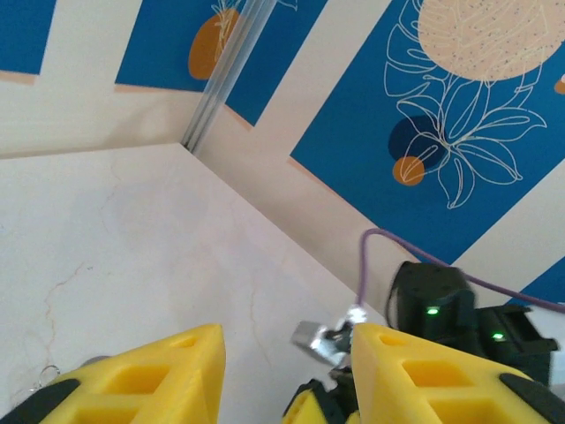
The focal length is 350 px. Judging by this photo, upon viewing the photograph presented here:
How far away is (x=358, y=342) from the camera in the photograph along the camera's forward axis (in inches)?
3.38

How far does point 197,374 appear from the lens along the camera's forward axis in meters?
0.069

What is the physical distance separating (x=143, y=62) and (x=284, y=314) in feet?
1.656

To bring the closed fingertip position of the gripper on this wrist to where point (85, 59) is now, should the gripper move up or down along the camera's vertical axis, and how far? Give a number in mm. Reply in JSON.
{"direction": "up", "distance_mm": 265}

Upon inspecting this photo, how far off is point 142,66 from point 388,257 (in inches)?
24.58

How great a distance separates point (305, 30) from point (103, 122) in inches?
17.51

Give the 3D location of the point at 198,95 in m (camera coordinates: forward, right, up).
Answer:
(0.810, -0.199, 0.270)

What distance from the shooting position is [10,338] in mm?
333

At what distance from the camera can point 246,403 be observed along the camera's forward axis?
1.359 ft

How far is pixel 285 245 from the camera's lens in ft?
2.444

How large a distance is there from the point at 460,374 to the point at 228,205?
694 millimetres

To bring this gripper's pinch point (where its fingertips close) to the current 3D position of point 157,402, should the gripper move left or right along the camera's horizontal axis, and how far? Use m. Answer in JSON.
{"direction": "left", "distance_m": 0.023}

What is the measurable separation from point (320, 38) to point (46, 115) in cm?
52.6

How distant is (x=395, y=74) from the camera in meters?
0.678

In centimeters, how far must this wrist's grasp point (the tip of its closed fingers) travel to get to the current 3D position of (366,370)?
2.3

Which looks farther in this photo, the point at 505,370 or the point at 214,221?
the point at 214,221

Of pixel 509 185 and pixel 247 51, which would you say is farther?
pixel 247 51

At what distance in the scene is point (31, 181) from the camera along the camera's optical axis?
1.633 ft

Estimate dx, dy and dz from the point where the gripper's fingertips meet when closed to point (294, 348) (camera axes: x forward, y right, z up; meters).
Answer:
(0.432, 0.016, -0.173)

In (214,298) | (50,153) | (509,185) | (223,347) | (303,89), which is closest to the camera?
(223,347)

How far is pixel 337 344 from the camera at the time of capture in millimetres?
306

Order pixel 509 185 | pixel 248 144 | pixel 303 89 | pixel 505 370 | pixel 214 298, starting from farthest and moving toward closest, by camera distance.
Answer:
pixel 248 144, pixel 303 89, pixel 509 185, pixel 214 298, pixel 505 370

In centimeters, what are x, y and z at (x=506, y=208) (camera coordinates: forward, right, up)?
(65.3, 42.4, 0.5)

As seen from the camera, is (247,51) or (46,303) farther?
(247,51)

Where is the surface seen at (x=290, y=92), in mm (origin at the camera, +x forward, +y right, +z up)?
(774, 15, 265)

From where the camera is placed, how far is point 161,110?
2.431 ft

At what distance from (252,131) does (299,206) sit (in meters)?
0.211
